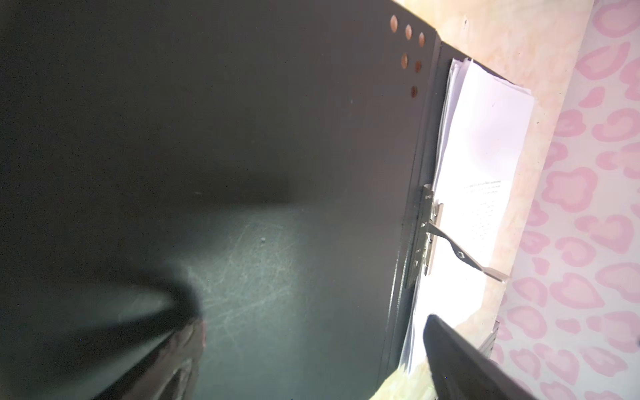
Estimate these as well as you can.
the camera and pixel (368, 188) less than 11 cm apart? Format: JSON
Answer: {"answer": false}
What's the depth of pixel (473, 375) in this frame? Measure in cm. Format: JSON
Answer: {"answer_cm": 6.6}
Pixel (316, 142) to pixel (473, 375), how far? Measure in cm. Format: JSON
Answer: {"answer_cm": 10.4}
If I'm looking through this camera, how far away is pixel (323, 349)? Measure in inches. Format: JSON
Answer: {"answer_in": 6.3}
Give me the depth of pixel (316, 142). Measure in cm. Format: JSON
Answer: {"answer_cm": 11.8}
